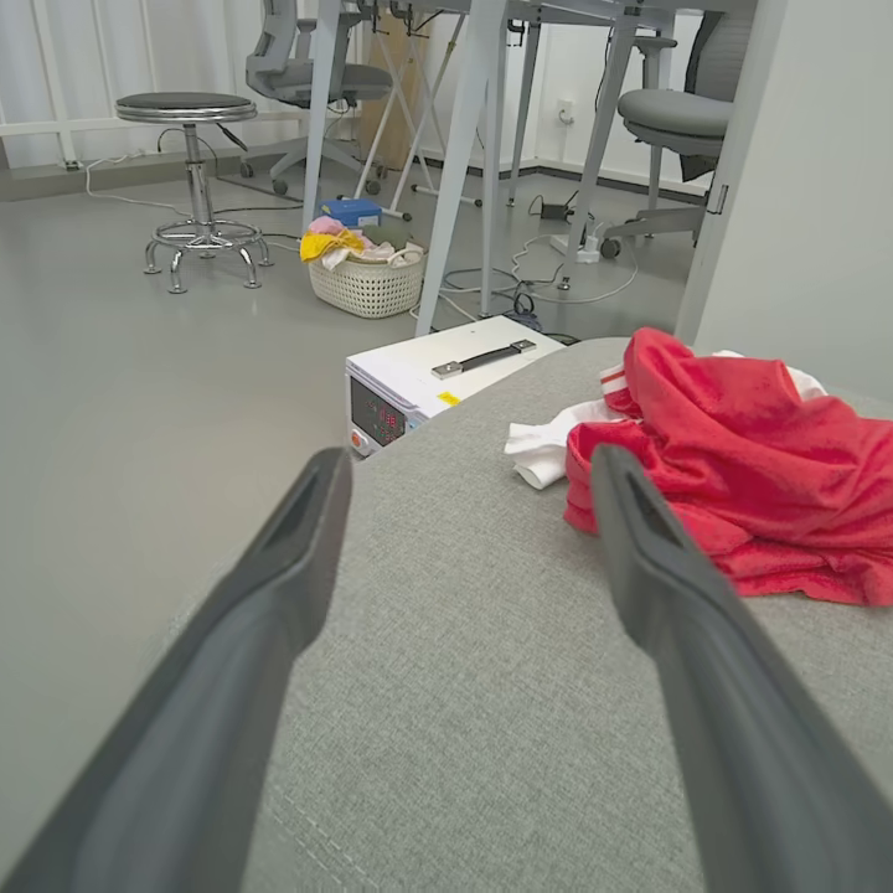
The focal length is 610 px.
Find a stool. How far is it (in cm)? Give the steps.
Location: (200, 233)
Opposite edges: (184, 91), (201, 254)
Size in the image = sqrt((201 - 184)^2 + (254 - 91)^2) = 164 px
Physical size: about 40.0 cm
Depth = focal length * physical size / size in the image = 610 * 40.0 / 164 = 148.8 cm
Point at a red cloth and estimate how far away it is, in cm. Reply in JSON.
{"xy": [784, 475], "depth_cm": 26.0}
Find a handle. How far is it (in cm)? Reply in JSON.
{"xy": [800, 829], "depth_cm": 4.9}
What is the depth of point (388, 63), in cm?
248.8
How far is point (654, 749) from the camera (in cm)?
23.0
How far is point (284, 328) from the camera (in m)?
1.48
